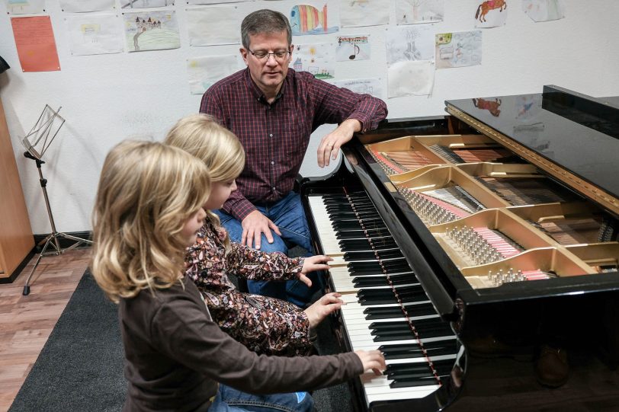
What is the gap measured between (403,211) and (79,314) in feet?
7.84

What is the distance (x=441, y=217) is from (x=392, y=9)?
2251 millimetres

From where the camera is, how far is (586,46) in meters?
3.93

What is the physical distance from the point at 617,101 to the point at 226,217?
1922 millimetres

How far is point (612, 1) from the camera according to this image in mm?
3830

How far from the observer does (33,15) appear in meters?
3.57

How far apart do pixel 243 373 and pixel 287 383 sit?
0.12 meters

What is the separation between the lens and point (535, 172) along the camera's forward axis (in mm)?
2221

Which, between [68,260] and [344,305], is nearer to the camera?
[344,305]

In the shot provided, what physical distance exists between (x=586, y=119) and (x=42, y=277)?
3420 mm

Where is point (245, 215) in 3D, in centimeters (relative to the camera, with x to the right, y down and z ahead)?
(-30, 4, 261)

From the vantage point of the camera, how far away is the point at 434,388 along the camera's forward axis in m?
1.39

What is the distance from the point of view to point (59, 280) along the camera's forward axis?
3.73 m

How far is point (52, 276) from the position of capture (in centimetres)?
378

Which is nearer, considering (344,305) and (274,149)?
(344,305)

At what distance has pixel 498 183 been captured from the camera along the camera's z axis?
86.7 inches

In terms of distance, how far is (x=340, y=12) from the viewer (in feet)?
12.1

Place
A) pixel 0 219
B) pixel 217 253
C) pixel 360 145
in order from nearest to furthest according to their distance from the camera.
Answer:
1. pixel 217 253
2. pixel 360 145
3. pixel 0 219

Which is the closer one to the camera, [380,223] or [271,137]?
[380,223]

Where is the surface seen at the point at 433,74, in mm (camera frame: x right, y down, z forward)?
(870, -926, 3906)

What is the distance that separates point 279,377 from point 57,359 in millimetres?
2022

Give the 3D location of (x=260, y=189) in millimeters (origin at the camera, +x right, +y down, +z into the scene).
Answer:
(-251, -85, 2834)

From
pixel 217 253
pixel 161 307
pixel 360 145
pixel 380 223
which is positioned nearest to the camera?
pixel 161 307
